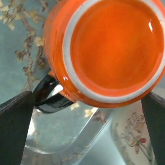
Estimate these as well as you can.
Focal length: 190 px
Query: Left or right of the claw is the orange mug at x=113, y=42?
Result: right
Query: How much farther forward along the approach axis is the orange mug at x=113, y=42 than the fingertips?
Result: 8 millimetres
